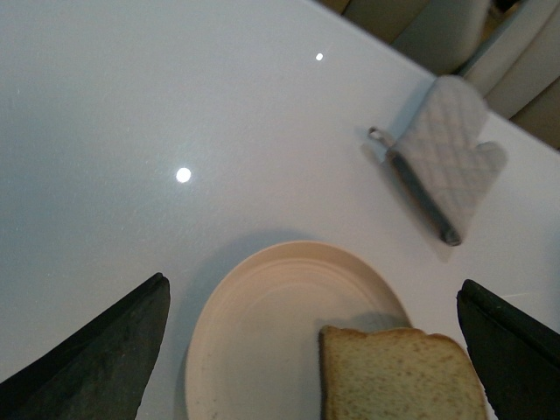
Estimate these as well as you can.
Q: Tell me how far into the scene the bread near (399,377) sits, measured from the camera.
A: 284 millimeters
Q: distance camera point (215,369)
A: 264 millimeters
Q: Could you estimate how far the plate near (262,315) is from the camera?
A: 302 millimeters
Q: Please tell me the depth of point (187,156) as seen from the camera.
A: 355 millimeters
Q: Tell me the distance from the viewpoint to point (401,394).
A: 277 millimeters
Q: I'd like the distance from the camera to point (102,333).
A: 74 millimeters
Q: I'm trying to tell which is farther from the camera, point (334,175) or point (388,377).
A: point (334,175)
